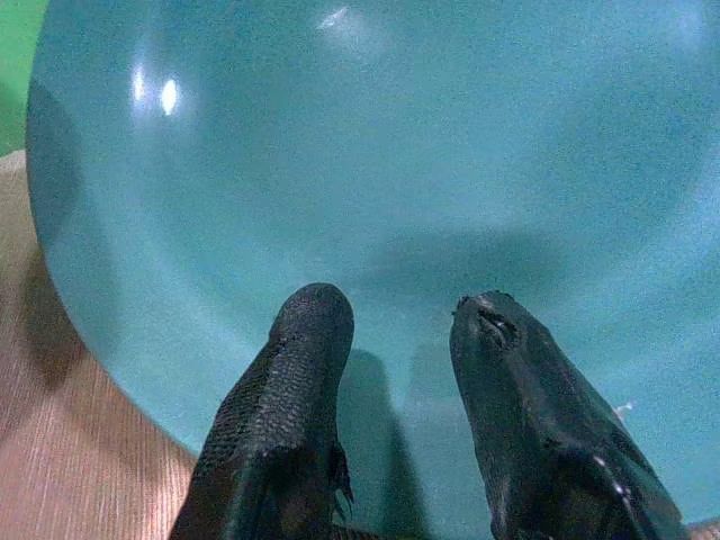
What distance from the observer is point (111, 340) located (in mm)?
119

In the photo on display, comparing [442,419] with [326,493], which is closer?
[326,493]

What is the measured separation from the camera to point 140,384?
113 mm

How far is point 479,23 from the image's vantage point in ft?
0.395

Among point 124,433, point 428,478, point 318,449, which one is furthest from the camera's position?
point 124,433

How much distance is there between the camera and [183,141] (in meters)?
0.140

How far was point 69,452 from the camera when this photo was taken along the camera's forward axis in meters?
0.128

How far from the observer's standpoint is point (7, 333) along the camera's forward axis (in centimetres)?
16.0

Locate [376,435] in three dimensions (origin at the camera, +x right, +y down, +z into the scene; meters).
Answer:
(0.003, 0.037, 0.101)

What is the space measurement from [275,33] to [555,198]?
0.092m

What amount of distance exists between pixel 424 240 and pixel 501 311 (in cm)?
4.1

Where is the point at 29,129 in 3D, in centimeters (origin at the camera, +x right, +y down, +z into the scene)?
(-9.8, -4.1, 13.4)

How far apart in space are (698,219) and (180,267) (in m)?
0.131

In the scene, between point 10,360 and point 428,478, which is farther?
point 10,360

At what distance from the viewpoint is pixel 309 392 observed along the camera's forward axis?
6.7 cm

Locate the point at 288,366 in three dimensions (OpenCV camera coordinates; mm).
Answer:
(-11, 15, 69)

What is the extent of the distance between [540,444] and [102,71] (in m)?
0.153

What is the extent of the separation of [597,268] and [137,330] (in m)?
0.117

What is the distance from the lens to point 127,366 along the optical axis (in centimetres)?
11.6

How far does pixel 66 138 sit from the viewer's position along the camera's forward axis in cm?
13.5

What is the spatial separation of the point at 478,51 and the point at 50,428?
162 millimetres

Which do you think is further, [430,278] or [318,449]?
[430,278]

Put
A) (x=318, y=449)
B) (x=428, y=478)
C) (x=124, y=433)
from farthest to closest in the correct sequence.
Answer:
(x=124, y=433) → (x=428, y=478) → (x=318, y=449)
